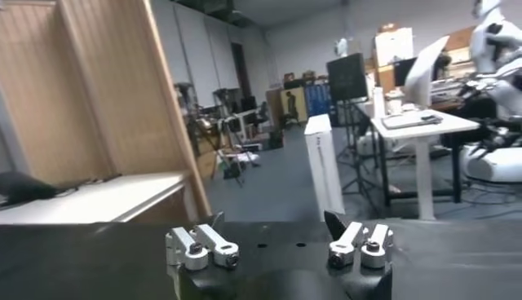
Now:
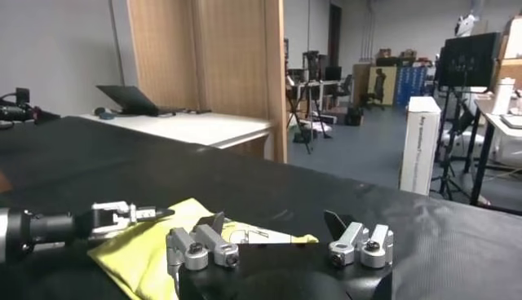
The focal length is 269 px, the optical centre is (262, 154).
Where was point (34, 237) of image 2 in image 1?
out of view
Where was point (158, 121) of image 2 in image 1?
[56, 202]
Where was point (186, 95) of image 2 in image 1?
[92, 162]
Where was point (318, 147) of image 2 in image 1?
[248, 179]
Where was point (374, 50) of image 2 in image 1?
[280, 76]
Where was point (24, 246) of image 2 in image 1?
out of view
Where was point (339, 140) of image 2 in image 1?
[266, 166]
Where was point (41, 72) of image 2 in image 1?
out of view
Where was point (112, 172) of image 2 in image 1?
out of view
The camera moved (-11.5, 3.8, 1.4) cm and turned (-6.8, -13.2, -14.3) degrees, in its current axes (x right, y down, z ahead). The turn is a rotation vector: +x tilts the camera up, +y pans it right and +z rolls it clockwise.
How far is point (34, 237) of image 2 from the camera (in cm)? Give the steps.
Match in image 1: out of view, so can't triangulate
Estimated depth: about 31.9 cm
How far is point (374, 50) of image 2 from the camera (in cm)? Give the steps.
Match in image 1: (280, 76)
Lens distortion: small
With the camera's turn undone = (280, 76) rotated by (6.8, 13.2, 14.3) degrees = (371, 51)
Parallax in x = 371 - 374 = -3 px, too small to triangulate
Estimated depth: about 680.9 cm
